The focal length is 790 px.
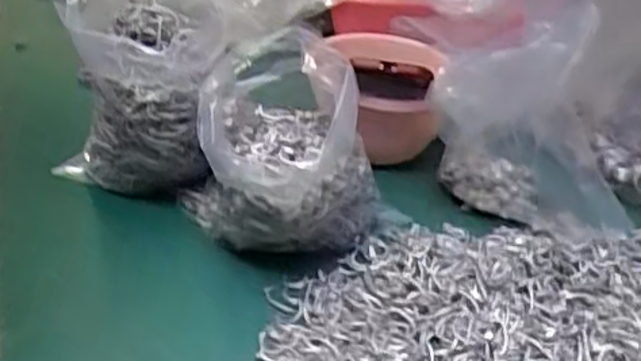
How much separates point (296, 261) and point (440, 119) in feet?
0.57

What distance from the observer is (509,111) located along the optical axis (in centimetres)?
71.2

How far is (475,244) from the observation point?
0.64 meters

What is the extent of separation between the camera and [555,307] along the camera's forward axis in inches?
23.25

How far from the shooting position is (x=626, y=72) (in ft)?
2.62

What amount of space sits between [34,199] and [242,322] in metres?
0.23

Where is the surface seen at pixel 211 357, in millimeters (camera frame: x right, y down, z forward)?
(-75, 122, 545)

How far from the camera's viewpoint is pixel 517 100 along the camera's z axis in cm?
68.9

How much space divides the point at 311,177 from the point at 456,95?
145mm

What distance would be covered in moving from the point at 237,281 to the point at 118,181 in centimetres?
14.4

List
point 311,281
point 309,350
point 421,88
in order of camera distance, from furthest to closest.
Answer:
1. point 421,88
2. point 311,281
3. point 309,350

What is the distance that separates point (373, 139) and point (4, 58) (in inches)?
16.97

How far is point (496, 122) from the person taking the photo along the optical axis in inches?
29.03

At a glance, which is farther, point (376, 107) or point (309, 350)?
point (376, 107)

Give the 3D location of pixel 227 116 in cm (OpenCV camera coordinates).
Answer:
(-7.2, -5.0, 62.0)

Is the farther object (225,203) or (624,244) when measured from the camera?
(624,244)

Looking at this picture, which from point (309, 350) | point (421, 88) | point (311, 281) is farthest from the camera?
point (421, 88)

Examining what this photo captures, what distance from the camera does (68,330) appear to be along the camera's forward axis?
55.9 centimetres

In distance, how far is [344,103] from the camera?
592 mm

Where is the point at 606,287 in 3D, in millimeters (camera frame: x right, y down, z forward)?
(224, 84, 612)

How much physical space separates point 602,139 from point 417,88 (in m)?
0.21

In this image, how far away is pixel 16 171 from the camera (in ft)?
2.29

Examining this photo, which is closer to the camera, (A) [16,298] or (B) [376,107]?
(A) [16,298]
